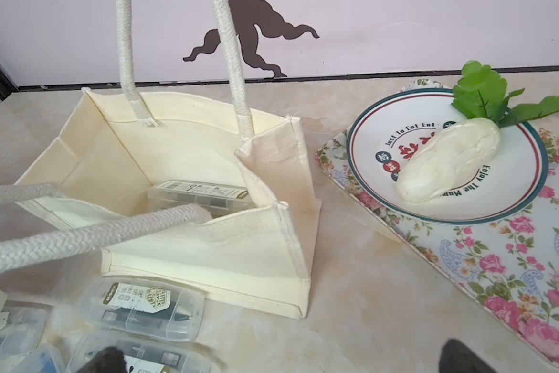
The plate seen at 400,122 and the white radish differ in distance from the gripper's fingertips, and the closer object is the white radish.
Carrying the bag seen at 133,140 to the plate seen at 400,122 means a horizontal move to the right in the frame.
